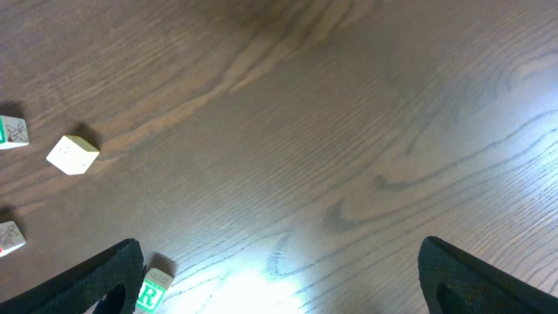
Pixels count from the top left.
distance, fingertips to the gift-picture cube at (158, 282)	0.270 m
